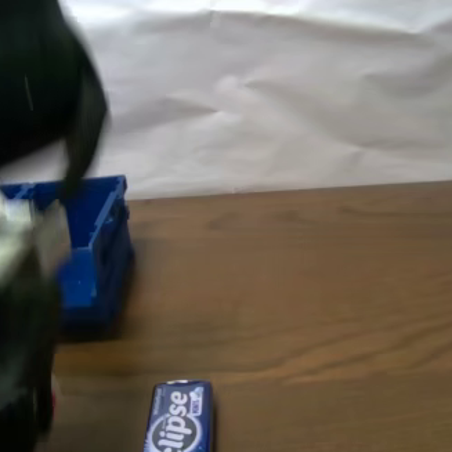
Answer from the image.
Should a stitched panorama frame go on the left or right edge to reveal more space on the side of the gripper opposite the blue pack? Right
To push the blue tray at (93, 271) off the nearer of the photo's left and right edges, which side of it do I poke, right or left? Right
